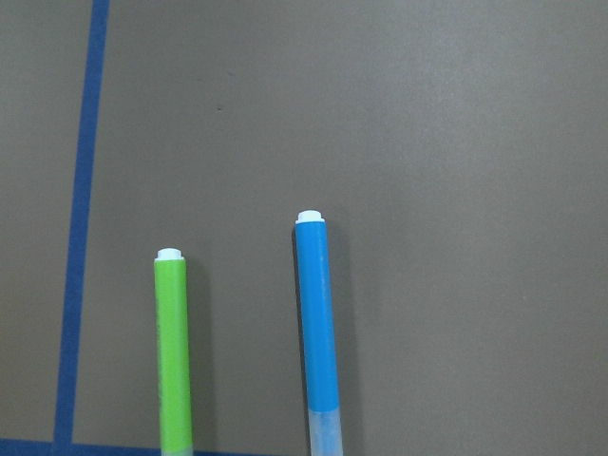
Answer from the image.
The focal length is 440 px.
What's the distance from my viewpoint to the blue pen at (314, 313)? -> 0.205 m
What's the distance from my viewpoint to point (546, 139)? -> 0.225 m
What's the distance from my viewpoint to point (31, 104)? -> 0.239 m
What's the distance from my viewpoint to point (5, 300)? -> 0.229 m
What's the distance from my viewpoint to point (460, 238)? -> 0.222 m
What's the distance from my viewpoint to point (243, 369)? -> 0.219 m
